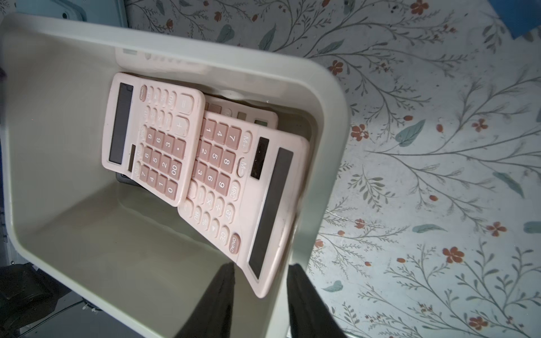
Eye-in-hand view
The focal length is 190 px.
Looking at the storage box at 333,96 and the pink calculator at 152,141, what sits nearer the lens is the storage box.
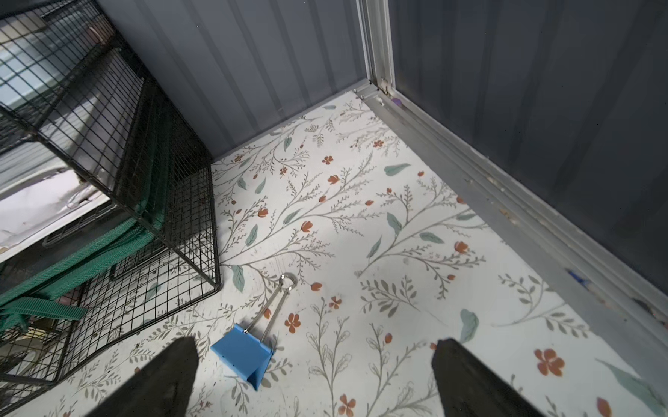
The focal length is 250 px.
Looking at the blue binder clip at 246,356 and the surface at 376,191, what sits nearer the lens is the blue binder clip at 246,356.
